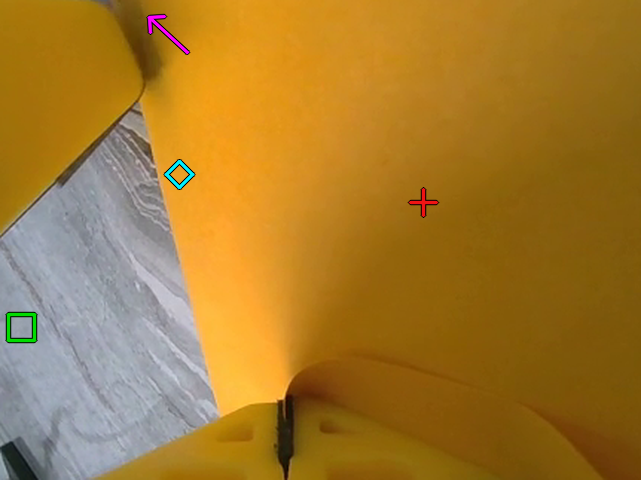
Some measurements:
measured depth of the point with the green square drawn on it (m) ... 0.256
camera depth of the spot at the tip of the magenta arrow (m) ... 0.087
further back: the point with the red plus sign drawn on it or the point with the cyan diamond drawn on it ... point with the cyan diamond drawn on it
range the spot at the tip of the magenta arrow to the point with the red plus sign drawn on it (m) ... 0.054
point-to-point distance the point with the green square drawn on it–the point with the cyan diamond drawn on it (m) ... 0.199
